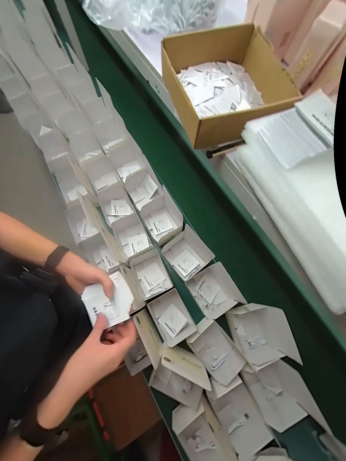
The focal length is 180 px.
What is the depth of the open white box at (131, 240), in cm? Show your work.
Edges: (121, 218), (139, 255)
Real size ≈ 16.4 cm
Size in the image = √((139 − 121)² + (255 − 218)²) = 41 px
Distance from the camera = focal length × real size / size in the image = 180 × 16.4 / 41 = 72.0 cm
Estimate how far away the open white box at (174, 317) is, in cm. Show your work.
Edges: (159, 296), (184, 340)
Real size ≈ 18.8 cm
Size in the image = √((184 − 159)² + (340 − 296)²) = 51 px
Distance from the camera = focal length × real size / size in the image = 180 × 18.8 / 51 = 66.4 cm
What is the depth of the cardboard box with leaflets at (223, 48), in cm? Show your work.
Edges: (190, 32), (237, 140)
Real size ≈ 22.6 cm
Size in the image = √((237 − 190)² + (140 − 32)²) = 118 px
Distance from the camera = focal length × real size / size in the image = 180 × 22.6 / 118 = 34.5 cm
